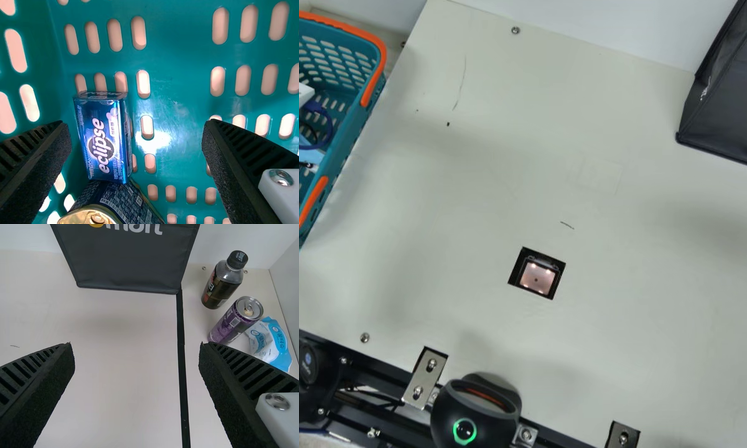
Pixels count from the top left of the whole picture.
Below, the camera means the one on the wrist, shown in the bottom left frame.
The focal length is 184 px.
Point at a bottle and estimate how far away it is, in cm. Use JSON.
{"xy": [223, 282], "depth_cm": 43.0}
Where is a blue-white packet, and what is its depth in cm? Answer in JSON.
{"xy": [271, 342], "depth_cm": 41.5}
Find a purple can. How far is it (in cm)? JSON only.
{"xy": [233, 322], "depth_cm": 37.0}
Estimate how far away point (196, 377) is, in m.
0.442
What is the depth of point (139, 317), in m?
0.501
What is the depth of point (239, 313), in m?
0.350
